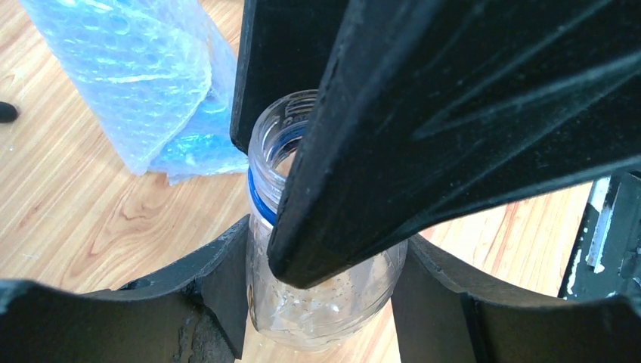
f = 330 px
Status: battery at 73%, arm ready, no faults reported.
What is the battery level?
The battery level is 73%.
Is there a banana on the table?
No, there isn't
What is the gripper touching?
A clear plastic container
Depth of pixel (619, 283) from the viewer?
~290 millimetres.
Give the 3D distance separating the open bottle at (325, 318) and pixel (215, 97).
~173 millimetres.
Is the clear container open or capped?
Open
Is the open bottle at (325, 318) at less than 200 millimetres from the camera?
Yes.
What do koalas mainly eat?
Koalas mainly eat eucalyptus leaves.
Pixel (215, 97) is how far from the camera?
~231 millimetres.
